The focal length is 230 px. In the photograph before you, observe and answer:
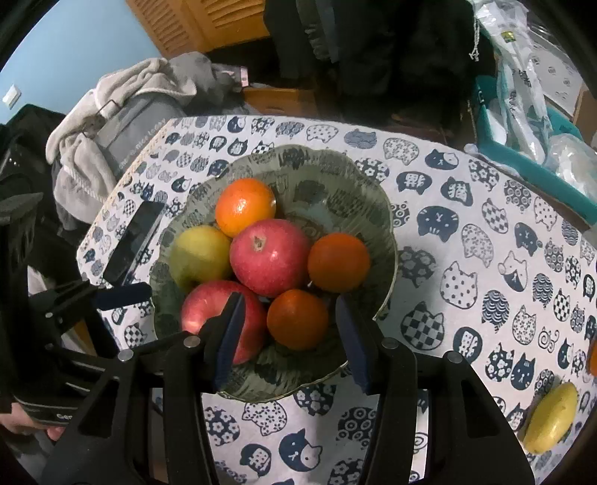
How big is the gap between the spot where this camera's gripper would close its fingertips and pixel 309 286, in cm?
5.8

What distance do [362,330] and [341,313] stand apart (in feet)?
0.067

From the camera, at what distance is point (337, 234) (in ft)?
0.557

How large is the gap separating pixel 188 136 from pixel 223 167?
155mm

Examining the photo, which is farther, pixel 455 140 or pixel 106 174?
pixel 455 140

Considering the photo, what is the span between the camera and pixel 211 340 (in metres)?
0.077

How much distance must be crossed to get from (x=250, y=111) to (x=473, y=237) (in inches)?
33.95

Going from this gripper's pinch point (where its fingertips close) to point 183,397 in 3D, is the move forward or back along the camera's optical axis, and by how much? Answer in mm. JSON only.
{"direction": "back", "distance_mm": 79}

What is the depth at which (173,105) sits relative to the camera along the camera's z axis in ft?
1.481

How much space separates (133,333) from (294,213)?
25.6cm

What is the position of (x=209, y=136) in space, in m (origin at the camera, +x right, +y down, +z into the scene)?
(-0.144, -0.191, 0.370)

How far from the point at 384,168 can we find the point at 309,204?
3.77 inches

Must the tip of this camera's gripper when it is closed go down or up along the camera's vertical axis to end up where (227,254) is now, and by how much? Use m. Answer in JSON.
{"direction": "up", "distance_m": 0.024}

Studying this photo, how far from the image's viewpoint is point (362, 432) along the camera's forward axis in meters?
0.118

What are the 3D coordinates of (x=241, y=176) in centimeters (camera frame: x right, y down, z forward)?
(-5.9, -8.1, 27.8)

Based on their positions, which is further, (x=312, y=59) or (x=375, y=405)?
(x=312, y=59)

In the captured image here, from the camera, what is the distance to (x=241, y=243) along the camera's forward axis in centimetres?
18.7

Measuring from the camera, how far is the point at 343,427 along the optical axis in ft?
0.404

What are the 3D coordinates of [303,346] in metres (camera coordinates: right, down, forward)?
(0.011, 0.076, 0.155)

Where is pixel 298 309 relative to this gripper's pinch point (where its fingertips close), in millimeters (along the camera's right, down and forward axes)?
(6, 12, 29)

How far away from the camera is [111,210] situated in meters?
0.377

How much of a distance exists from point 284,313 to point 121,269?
0.950ft

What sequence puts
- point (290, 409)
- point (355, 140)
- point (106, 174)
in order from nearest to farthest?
1. point (290, 409)
2. point (355, 140)
3. point (106, 174)

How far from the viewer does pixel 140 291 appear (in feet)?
0.560

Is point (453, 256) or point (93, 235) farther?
point (93, 235)

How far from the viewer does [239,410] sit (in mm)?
166

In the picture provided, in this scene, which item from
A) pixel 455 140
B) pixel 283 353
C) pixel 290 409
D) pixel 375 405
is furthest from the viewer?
pixel 455 140
